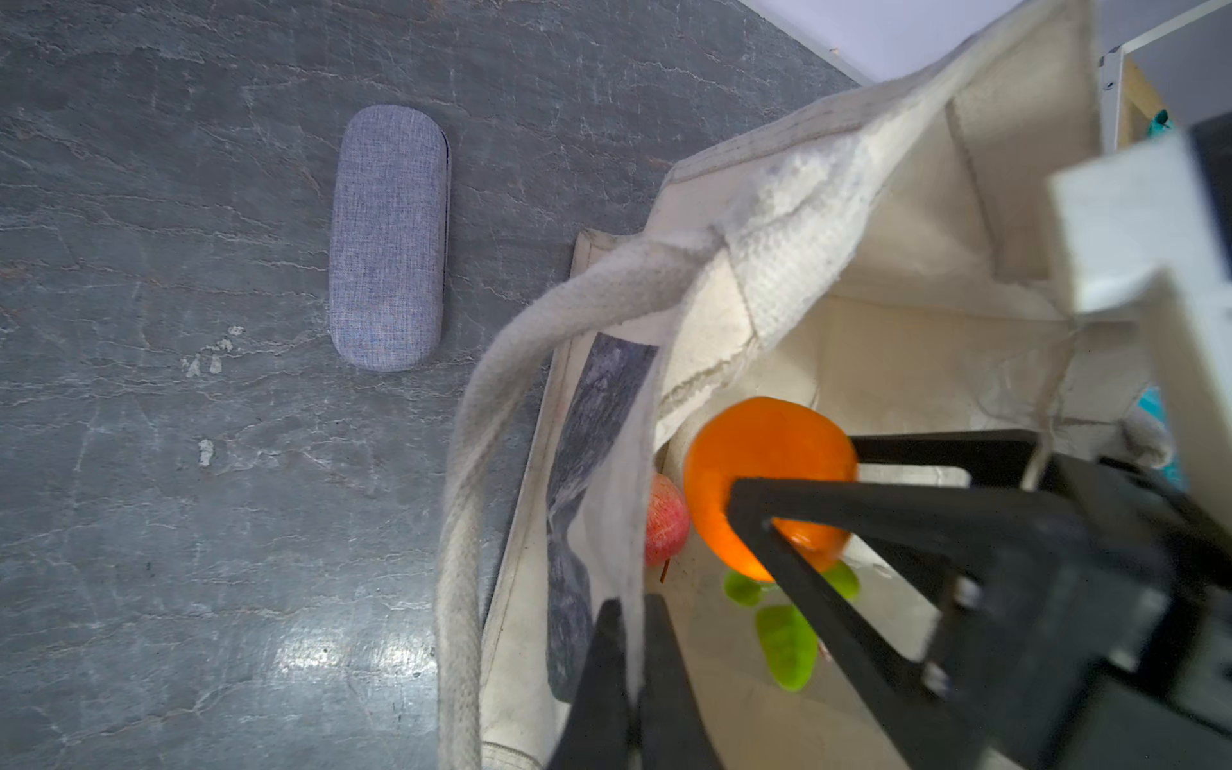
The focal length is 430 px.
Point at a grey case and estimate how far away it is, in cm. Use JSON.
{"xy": [391, 188], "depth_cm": 26.7}
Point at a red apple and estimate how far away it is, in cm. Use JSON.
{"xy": [674, 520], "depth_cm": 29.4}
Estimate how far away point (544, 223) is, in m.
0.337
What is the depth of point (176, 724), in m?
0.238
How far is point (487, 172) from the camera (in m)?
0.323
